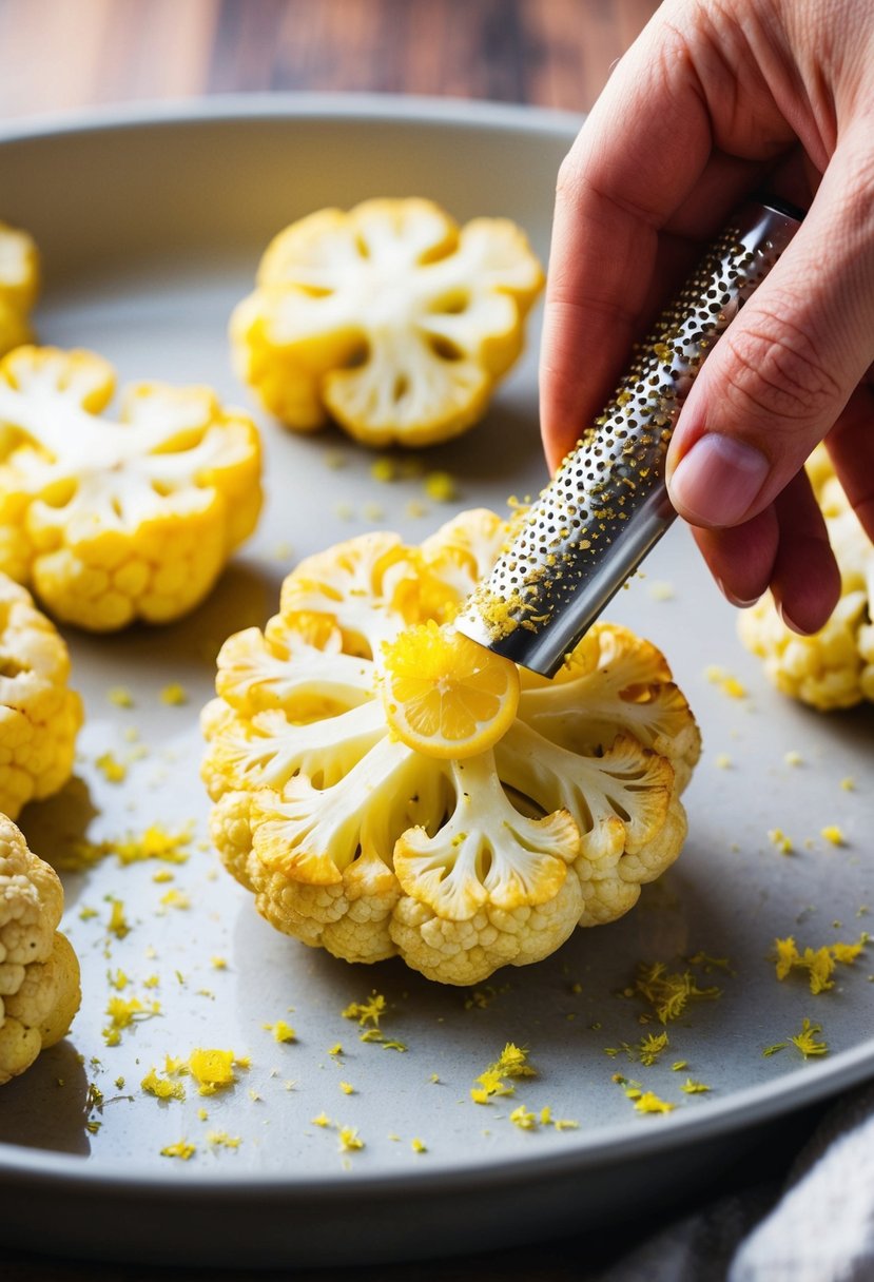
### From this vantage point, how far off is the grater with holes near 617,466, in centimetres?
Around 41.3 cm.

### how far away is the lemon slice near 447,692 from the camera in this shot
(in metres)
I'd estimate 0.407 m.

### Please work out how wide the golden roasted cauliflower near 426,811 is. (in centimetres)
I'd say 8.6 cm.

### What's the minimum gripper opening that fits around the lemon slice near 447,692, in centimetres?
Around 2.6 cm across.

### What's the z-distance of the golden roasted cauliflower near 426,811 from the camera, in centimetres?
41.2 cm or so.

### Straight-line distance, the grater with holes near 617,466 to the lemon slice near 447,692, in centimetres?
Around 5.0 cm, point to point.

